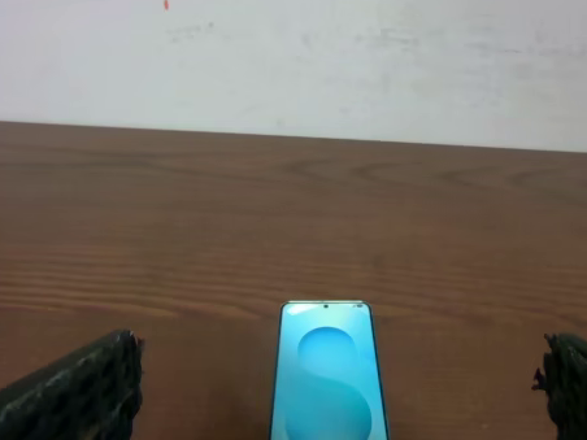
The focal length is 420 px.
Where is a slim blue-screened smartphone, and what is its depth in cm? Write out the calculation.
Location: (329, 406)
Opposite edges: (277, 370), (378, 370)
Size in the image = 378 - 277 = 101 px
Actual size ~ 6.7 cm
Depth = focal length * actual size / size in the image = 420 * 6.7 / 101 = 27.9 cm
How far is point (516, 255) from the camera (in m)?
0.410
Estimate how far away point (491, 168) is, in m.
0.572
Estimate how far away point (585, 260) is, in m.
0.412
